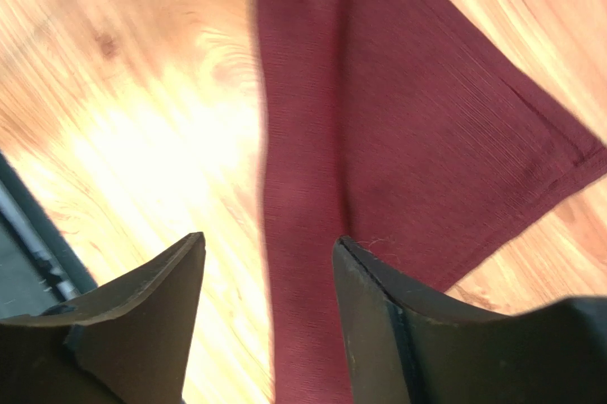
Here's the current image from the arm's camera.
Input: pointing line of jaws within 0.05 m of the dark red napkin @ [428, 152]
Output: no
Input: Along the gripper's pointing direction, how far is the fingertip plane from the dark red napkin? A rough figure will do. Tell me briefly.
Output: About 0.06 m, forward only.
